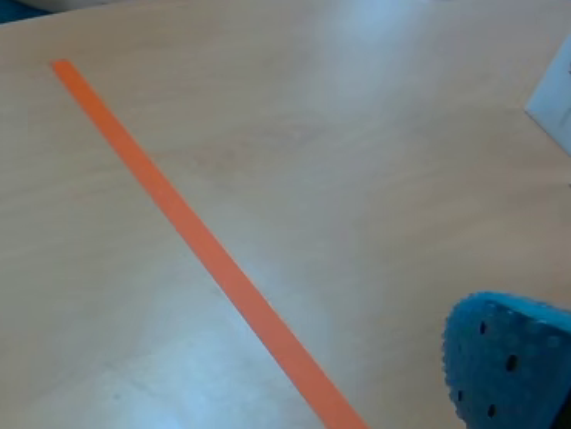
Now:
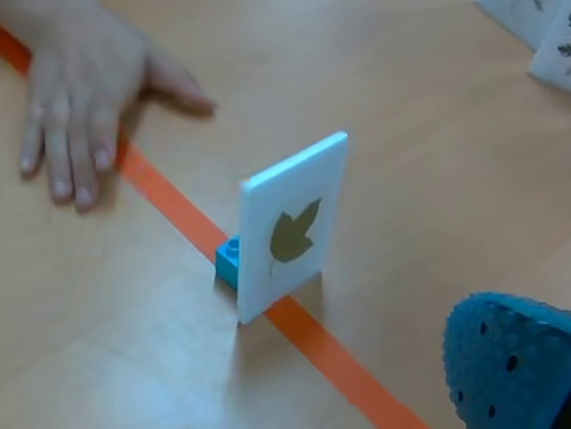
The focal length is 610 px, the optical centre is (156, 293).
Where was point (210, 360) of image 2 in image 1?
[230, 409]
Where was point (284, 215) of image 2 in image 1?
moved
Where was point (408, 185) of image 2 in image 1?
[441, 273]
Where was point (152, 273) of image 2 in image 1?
[185, 319]
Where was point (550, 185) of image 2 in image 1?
out of view
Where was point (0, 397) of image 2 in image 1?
[26, 412]
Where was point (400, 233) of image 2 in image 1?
[428, 318]
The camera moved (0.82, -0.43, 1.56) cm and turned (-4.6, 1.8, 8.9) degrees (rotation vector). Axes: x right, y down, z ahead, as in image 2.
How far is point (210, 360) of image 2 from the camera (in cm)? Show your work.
Same point in image 1: (230, 409)
Lens distortion: small
Corrected for the turn = (230, 409) rotated by (4.6, -1.8, -8.9) degrees = (223, 348)
Disparity in x = 223 - 210 = 13 px
Pixels from centre = 223 - 156 = 67 px
Depth = (focal length * move right - pixels from centre * move ahead) / disparity = (610 * 0.82 - 67 * 1.56) / 13 = (500.2 - 104.52) / 13 = 395.68 / 13 = 30.4 cm
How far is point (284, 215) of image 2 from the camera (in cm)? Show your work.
Same point in image 1: it moved, so can't triangulate
Depth: about 27.4 cm
